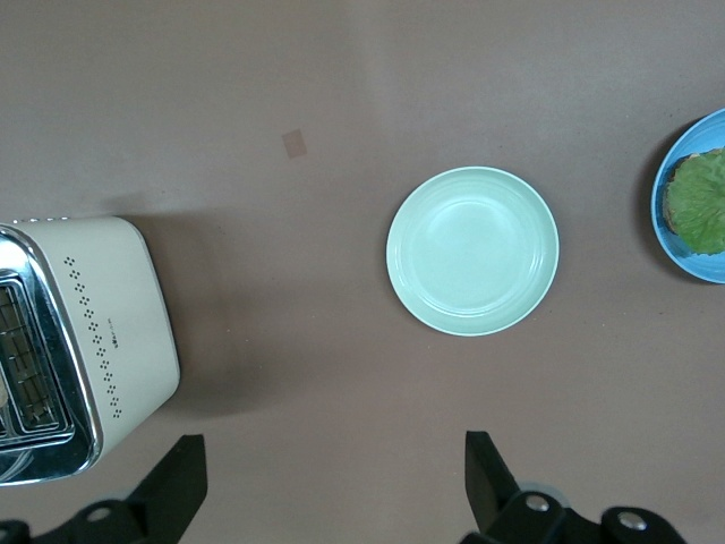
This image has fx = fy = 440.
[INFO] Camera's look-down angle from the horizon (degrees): 79°
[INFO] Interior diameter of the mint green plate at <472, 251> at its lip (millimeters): 185mm
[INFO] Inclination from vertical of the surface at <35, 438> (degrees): 88°
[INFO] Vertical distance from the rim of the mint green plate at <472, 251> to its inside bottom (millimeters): 13mm
